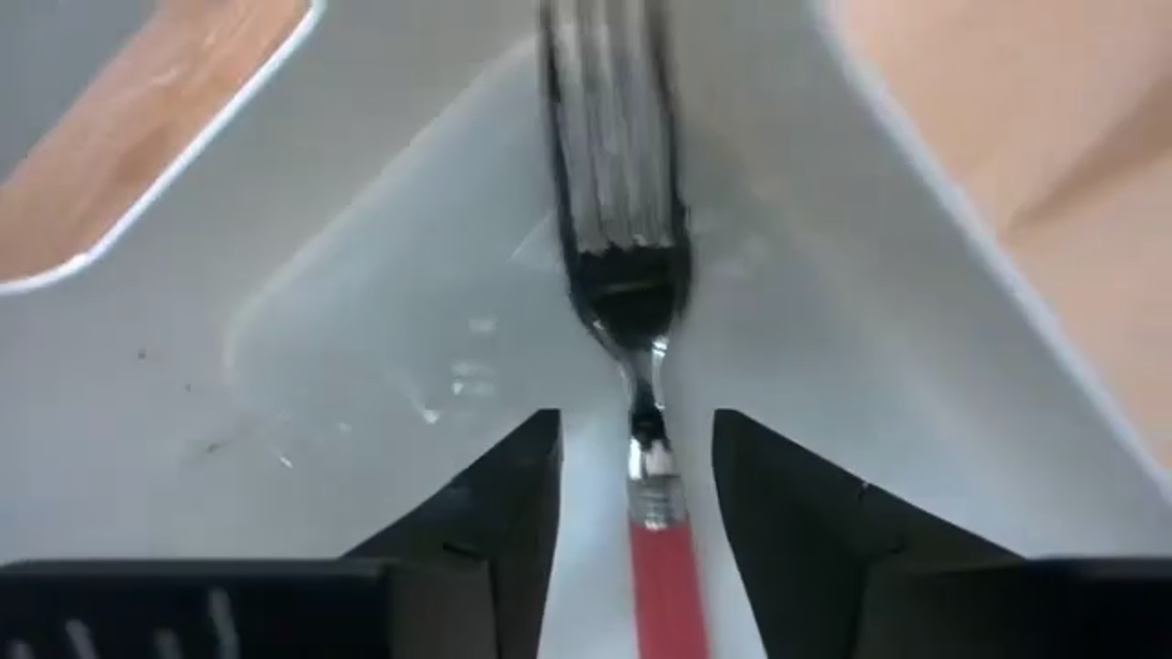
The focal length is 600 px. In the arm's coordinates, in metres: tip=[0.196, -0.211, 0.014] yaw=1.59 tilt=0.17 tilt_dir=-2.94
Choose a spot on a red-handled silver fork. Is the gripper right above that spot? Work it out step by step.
Red-handled silver fork: at (638, 367)
Going straight down, the gripper lands at: (639, 402)
Error right in the picture: about 0.000 m
Error up in the picture: about 0.008 m
Picture right, in the arm's axes = (cos(yaw), sin(yaw)) = (cos(1.59), sin(1.59)) = (-0.019, 1.000)
Picture up, in the arm's axes = (-sin(yaw), cos(yaw)) = (-1.000, -0.019)
Move = error right * picture right + error up * picture up = 0.000 * (-0.019, 1.000) + 0.008 * (-1.000, -0.019) = (-0.008, 0.000) m
Goal = tip + move = (0.196, -0.211) + (-0.008, 0.000) = (0.188, -0.211) m
Distance to move = sqrt((-0.008)^2 + 0.000^2) = 0.008 m
Lined up (within 0.02 m)? 0.008 < 0.02, so yes
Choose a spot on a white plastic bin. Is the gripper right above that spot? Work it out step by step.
White plastic bin: at (348, 348)
Going straight down, the gripper lands at: (639, 402)
Error right in the picture: about -0.065 m
Error up in the picture: about 0.011 m
Picture right, in the arm's axes = (cos(yaw), sin(yaw)) = (cos(1.59), sin(1.59)) = (-0.019, 1.000)
Picture up, in the arm's axes = (-sin(yaw), cos(yaw)) = (-1.000, -0.019)
Move = error right * picture right + error up * picture up = -0.065 * (-0.019, 1.000) + 0.011 * (-1.000, -0.019) = (-0.010, -0.065) m
Goal = tip + move = (0.196, -0.211) + (-0.010, -0.065) = (0.186, -0.276) m
Distance to move = sqrt((-0.010)^2 + (-0.065)^2) = 0.066 m
Lined up (within 0.02 m)? 0.066 >= 0.02, so no
